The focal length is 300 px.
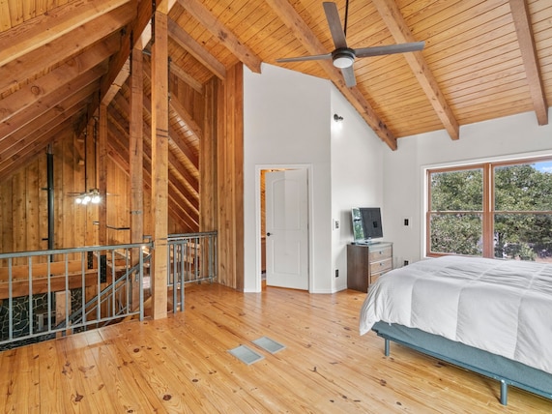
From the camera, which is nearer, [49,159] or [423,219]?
[423,219]

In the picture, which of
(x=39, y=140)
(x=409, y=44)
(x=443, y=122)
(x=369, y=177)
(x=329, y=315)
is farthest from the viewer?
(x=39, y=140)

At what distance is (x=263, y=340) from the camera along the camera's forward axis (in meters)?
2.94

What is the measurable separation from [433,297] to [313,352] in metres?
1.14

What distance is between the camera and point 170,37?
4.56m

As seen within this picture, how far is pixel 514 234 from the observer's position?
14.4ft

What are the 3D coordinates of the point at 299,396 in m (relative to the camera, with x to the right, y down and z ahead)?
(0.16, 1.30, 2.06)

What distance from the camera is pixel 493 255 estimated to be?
4579mm

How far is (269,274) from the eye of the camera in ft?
16.4

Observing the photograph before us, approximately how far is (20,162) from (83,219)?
1998 millimetres

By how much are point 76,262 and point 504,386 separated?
7.67 metres

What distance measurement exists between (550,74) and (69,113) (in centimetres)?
791

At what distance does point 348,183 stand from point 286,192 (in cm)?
103

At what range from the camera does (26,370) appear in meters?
2.40

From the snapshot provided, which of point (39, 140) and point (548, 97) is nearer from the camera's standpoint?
point (548, 97)

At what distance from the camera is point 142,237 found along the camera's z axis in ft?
13.9

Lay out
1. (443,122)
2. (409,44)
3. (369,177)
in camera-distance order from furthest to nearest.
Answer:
(369,177) → (443,122) → (409,44)

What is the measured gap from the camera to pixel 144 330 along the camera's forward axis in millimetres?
3173

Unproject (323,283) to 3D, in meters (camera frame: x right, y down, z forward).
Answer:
(0.73, 1.17, 4.57)

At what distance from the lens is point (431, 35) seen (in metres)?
3.45

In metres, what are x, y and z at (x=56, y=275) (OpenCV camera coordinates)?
(-4.39, 1.37, 6.20)

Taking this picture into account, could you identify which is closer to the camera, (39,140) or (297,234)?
(297,234)

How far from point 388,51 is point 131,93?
3.56 m
